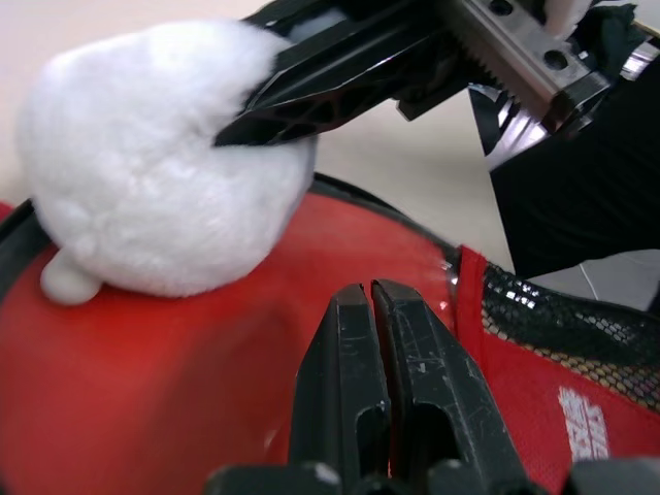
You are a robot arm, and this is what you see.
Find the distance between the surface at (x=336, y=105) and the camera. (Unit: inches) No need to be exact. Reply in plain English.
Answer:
In this image, the depth of the surface at (x=336, y=105) is roughly 4 in.
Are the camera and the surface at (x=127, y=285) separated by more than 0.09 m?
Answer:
yes
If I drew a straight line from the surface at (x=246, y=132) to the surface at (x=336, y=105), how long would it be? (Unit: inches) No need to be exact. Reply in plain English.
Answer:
A straight line from the surface at (x=246, y=132) to the surface at (x=336, y=105) would be 1 in long.
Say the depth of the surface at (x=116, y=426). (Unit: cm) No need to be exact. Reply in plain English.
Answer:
The surface at (x=116, y=426) lies at roughly 10 cm from the camera.
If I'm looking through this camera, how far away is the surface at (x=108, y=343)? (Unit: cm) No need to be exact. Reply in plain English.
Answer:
The depth of the surface at (x=108, y=343) is 11 cm.
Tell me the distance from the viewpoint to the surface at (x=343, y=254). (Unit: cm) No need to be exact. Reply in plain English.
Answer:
In camera coordinates, the surface at (x=343, y=254) has a depth of 16 cm.
